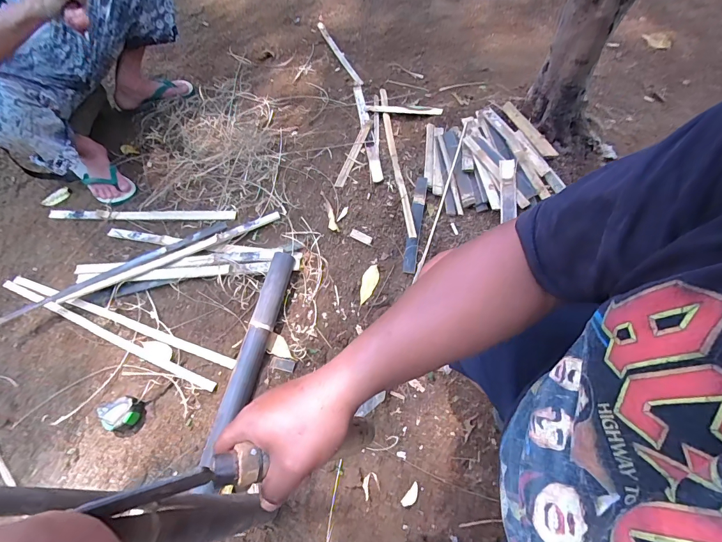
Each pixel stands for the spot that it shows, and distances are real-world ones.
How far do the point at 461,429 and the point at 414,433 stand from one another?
97 mm

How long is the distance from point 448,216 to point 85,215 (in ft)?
3.412

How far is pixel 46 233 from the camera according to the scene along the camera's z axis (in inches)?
41.93

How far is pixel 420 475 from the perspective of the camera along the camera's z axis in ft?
2.359

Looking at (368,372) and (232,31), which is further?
(232,31)

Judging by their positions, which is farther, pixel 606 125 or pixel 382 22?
pixel 382 22

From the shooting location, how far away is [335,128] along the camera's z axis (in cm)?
113.3

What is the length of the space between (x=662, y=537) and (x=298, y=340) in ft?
2.474

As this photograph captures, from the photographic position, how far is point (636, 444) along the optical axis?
0.673ft

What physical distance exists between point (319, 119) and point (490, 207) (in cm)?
63.5

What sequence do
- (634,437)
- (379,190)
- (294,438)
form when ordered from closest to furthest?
(634,437)
(294,438)
(379,190)

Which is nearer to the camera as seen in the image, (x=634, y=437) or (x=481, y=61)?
(x=634, y=437)

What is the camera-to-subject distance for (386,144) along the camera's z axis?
105.4cm

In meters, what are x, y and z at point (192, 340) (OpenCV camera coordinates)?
(-0.408, 0.169, 0.874)

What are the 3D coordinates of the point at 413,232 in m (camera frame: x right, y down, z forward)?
(0.123, -0.091, 0.852)

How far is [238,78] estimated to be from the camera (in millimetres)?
1330

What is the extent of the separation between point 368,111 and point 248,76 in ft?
1.729

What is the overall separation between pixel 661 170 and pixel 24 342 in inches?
49.54

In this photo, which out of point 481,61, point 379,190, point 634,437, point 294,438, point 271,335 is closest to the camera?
point 634,437

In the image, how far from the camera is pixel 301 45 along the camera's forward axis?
138.3 centimetres

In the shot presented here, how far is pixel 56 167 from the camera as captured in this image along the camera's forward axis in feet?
2.890

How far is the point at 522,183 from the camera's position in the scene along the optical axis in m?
0.851

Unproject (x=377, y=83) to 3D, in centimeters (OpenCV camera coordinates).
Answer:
(5.6, -64.3, 124.1)
